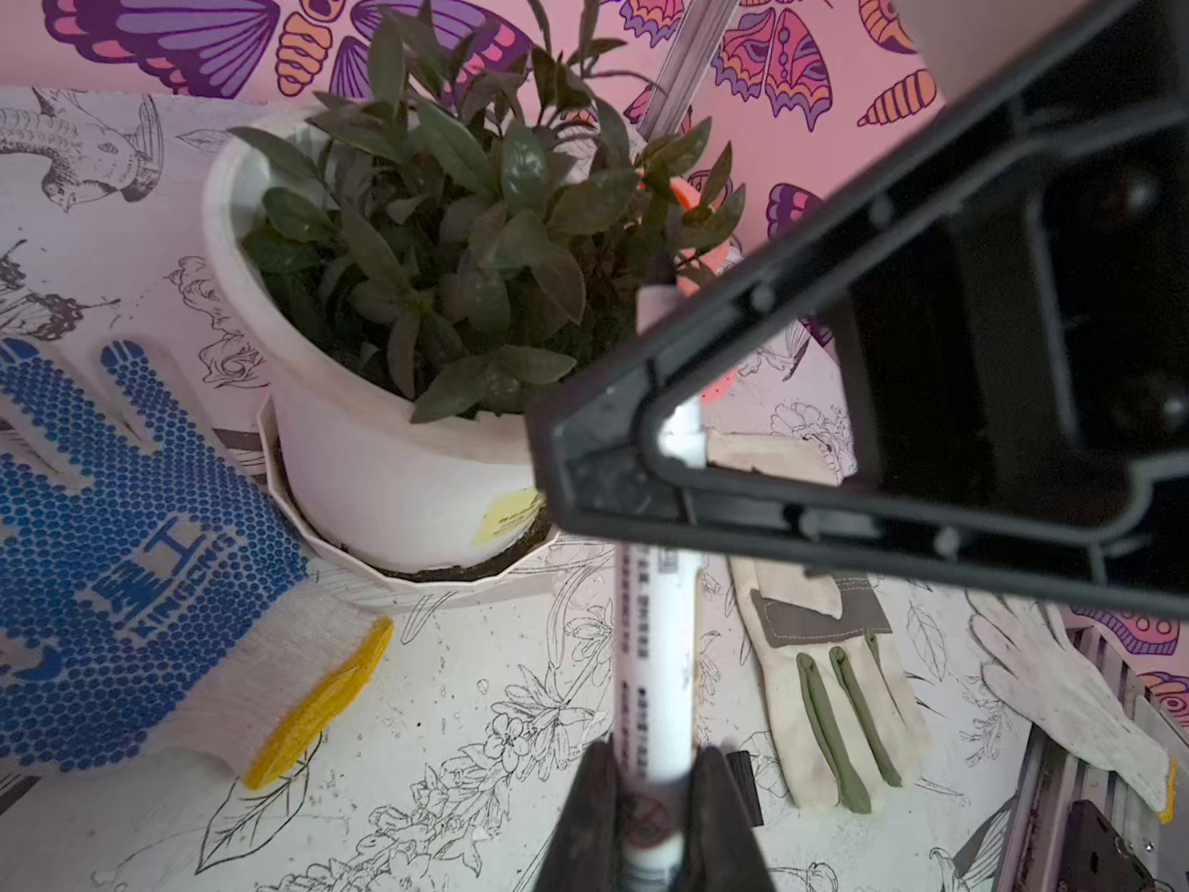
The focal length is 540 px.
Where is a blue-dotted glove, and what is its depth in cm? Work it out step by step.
Position in the image: (113, 568)
Edge pixels: (144, 750), (154, 367)
Span in pixels = √((154 - 144)² + (750 - 367)²) = 383 px
Physical span ≈ 16.5 cm
Distance from the camera = focal length × physical span / span in pixels = 540 × 16.5 / 383 = 23.3 cm
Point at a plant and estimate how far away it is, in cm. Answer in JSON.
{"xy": [454, 268], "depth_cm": 16.8}
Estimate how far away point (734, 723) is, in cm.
31.7
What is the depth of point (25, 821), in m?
0.18
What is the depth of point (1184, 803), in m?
0.47
